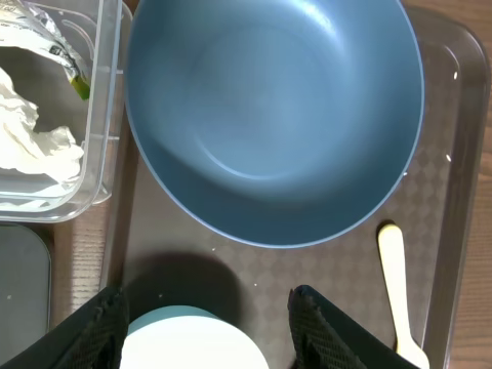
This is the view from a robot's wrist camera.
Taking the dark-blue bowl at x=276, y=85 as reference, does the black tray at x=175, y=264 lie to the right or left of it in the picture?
Left
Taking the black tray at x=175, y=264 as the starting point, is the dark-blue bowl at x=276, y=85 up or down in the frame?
Up
